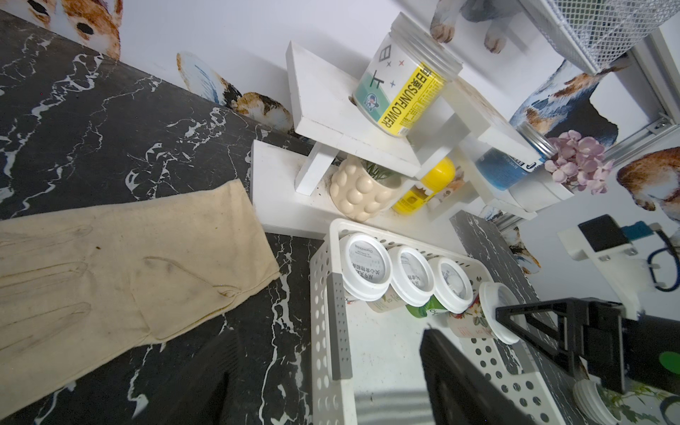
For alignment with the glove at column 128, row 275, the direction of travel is left.
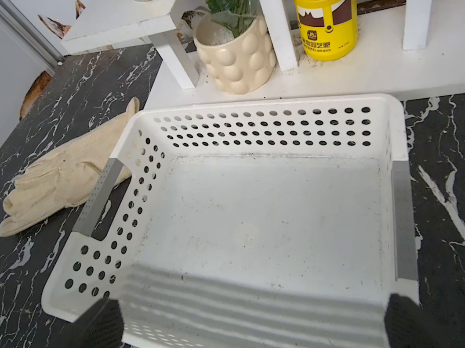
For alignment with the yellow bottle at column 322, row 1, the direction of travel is right.
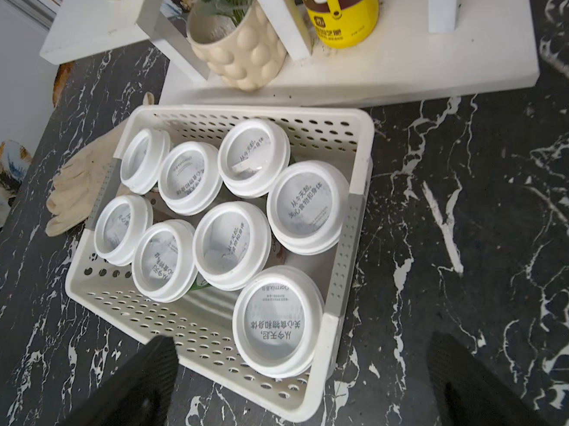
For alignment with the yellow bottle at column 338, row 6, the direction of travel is right.
